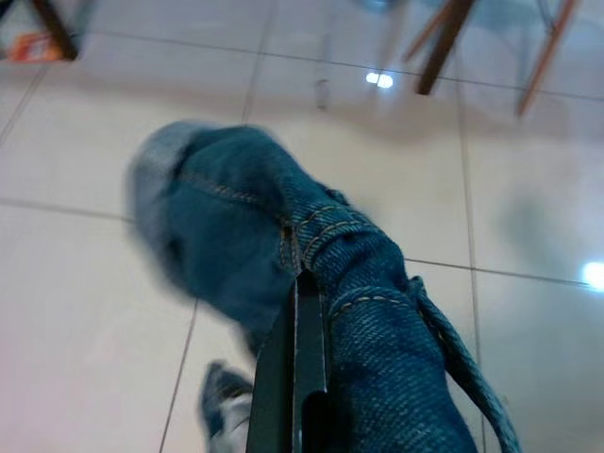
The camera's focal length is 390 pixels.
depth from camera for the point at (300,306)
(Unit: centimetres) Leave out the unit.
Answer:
8.1
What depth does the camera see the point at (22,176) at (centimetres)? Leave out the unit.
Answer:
90.4
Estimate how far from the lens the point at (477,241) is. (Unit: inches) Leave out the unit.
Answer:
35.4
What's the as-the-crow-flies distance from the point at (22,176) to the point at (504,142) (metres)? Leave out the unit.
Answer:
1.190
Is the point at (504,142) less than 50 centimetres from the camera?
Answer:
No.
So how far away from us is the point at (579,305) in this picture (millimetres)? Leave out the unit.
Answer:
856
